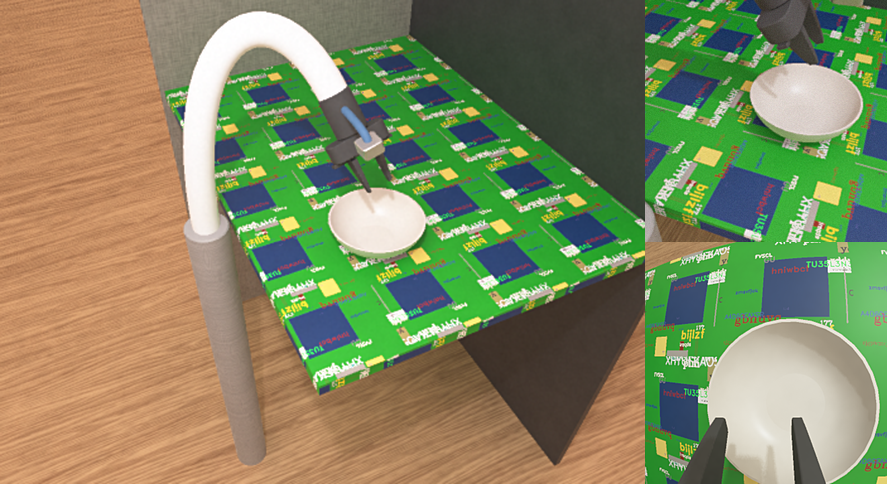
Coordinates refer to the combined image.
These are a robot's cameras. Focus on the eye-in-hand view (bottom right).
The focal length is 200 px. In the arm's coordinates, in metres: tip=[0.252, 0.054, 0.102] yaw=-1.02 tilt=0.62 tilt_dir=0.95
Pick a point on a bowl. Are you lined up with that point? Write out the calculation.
Bowl: at (790, 386)
Where the gripper would land if it went straight down: (796, 398)
Gap right in the picture: about -0.007 m
Gap up in the picture: about 0.015 m
Picture right, in the arm's axes = (cos(yaw), sin(yaw)) = (cos(-1.02), sin(-1.02)) = (0.523, -0.852)
Picture up, in the arm's axes = (-sin(yaw), cos(yaw)) = (0.852, 0.523)
Move = gap right * picture right + gap up * picture up = -0.007 * (0.523, -0.852) + 0.015 * (0.852, 0.523) = (0.009, 0.014) m
Goal = tip + move = (0.252, 0.054) + (0.009, 0.014) = (0.261, 0.068) m
Length of the move = sqrt(0.009^2 + 0.014^2) = 0.017 m
Lined up (within 0.02 m)? 0.017 < 0.02, so yes
